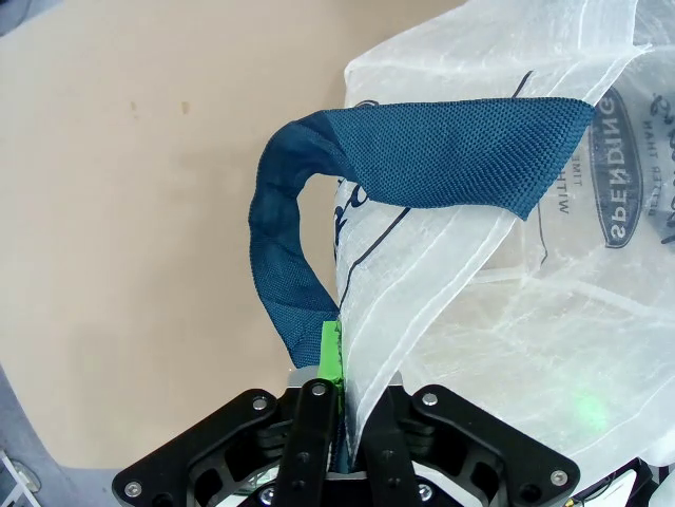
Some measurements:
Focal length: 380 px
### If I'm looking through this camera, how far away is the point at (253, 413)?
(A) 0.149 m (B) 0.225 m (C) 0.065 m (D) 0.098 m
D

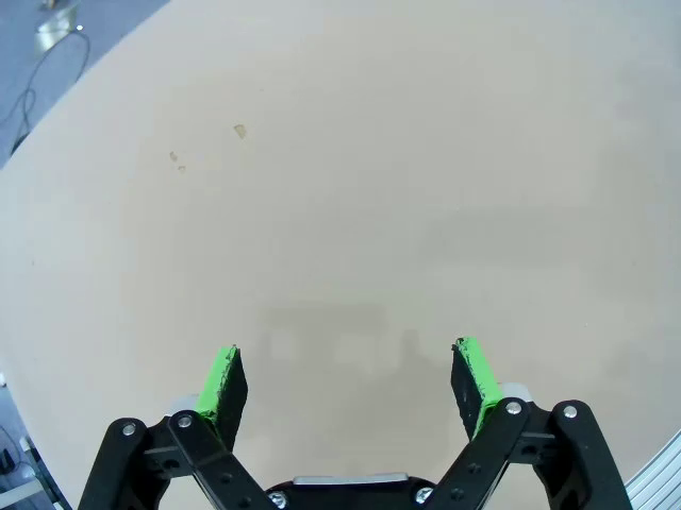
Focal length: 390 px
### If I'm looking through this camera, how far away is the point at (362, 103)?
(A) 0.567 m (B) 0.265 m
B

